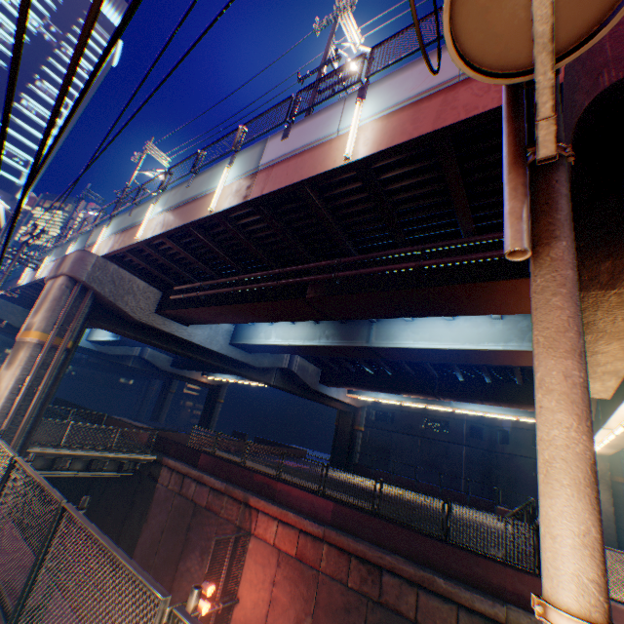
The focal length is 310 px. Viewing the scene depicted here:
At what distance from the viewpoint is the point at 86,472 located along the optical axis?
1828cm

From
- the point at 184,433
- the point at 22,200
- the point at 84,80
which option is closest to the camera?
the point at 22,200

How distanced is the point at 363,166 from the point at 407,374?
67.8 ft

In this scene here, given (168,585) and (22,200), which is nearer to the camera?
(22,200)

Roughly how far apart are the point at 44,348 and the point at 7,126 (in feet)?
50.3

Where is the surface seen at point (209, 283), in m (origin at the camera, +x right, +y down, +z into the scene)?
(-4.81, -1.35, 14.59)

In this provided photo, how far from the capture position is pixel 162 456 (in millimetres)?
19391

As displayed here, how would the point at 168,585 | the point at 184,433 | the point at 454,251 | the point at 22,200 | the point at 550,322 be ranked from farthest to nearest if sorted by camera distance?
the point at 184,433 > the point at 168,585 > the point at 454,251 > the point at 22,200 > the point at 550,322

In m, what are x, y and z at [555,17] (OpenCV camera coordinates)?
(1.16, -1.40, 1.48)

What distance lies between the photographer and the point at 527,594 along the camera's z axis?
8703mm

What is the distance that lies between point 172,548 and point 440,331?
17.5 meters

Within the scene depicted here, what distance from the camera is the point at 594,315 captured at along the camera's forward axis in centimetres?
651

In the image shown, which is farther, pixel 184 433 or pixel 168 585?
pixel 184 433

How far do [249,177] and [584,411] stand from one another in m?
9.98

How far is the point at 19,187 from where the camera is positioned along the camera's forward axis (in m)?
43.1

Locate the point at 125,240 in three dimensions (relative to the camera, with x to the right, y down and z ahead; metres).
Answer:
(-8.52, -3.27, 14.23)

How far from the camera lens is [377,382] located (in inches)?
1024

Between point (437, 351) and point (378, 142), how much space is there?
958 cm

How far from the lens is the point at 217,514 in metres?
15.5

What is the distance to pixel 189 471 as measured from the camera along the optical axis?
57.6ft

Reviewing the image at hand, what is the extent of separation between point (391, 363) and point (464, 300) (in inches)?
627

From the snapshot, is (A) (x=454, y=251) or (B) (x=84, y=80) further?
(B) (x=84, y=80)

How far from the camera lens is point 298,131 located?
29.4ft
